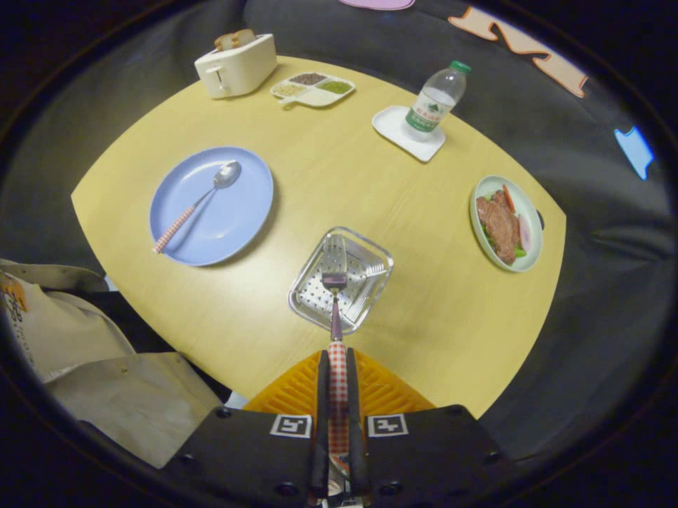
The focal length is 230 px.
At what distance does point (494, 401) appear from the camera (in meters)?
0.29

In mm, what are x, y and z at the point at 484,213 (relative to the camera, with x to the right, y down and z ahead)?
(252, -84, 341)

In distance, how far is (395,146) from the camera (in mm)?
381

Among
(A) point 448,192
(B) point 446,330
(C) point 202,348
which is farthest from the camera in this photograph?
(A) point 448,192

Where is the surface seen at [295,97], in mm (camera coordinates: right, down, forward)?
(-91, -377, 367)

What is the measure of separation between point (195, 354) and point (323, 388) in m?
0.30

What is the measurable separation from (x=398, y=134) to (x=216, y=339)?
0.52 metres

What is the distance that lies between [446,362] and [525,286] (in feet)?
0.80

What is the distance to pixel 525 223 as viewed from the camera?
350 mm

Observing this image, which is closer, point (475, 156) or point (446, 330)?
point (446, 330)

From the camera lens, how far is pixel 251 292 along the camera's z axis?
1.003 feet

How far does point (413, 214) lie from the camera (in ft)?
1.16

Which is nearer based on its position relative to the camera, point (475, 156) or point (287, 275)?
point (287, 275)

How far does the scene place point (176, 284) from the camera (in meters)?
0.29

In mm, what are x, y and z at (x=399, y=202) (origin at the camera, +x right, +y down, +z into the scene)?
(97, -97, 357)

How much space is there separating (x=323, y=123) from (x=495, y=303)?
0.50 m

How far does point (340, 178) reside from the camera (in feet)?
1.16

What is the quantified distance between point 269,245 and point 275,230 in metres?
0.03

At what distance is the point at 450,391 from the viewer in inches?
11.68

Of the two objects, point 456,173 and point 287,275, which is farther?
point 456,173

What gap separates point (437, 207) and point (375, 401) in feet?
1.18

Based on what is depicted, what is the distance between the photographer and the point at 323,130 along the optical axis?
372 millimetres

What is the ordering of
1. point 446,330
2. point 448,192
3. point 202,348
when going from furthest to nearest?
point 448,192, point 446,330, point 202,348
